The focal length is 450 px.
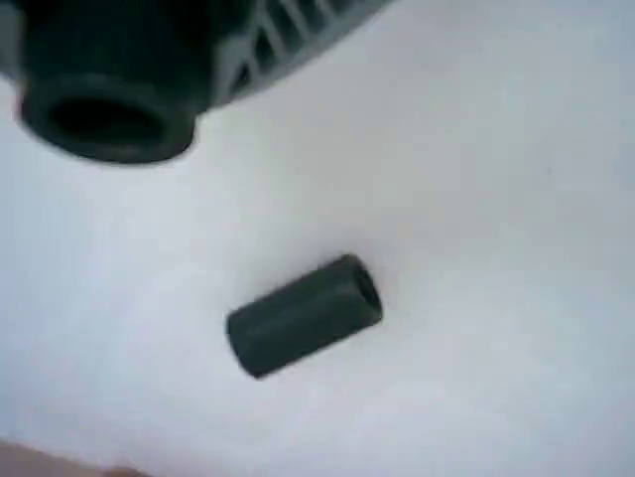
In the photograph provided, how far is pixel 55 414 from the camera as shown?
185mm

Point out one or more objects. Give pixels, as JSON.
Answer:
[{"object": "loose black sleeve", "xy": [303, 316]}]

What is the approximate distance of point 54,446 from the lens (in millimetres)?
178
